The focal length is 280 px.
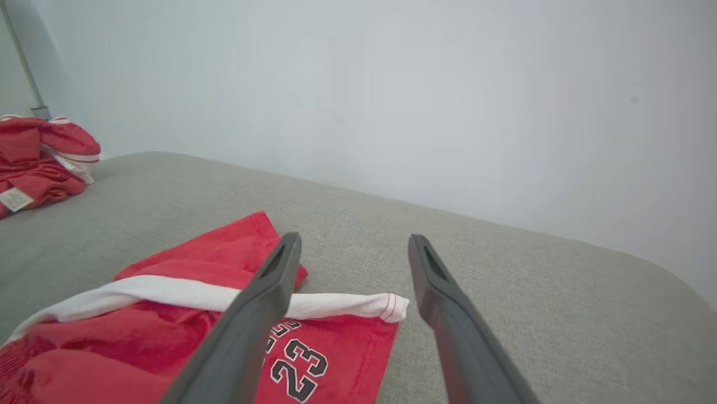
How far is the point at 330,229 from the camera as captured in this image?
1.125 ft

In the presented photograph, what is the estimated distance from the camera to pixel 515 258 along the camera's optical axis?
33.4cm

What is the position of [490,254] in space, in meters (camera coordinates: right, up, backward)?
(0.164, -0.065, -0.335)

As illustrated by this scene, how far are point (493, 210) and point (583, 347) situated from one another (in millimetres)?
390

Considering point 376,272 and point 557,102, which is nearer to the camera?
point 376,272

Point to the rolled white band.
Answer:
[347,305]

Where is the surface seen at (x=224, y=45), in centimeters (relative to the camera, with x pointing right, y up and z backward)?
(-31.8, 37.6, -66.0)

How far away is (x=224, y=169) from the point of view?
505 millimetres

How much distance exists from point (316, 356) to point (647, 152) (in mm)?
625

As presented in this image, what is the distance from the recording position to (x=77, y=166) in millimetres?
400

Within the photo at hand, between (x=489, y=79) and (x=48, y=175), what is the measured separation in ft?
2.360

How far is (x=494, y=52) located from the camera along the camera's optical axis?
0.478 meters

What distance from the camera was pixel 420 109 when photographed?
0.561 meters

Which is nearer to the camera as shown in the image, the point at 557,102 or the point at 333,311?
the point at 333,311

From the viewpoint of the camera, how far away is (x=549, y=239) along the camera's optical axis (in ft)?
1.288

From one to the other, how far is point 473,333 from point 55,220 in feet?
1.578

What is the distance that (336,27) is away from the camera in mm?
553

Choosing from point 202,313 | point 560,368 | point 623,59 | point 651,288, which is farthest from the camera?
point 623,59
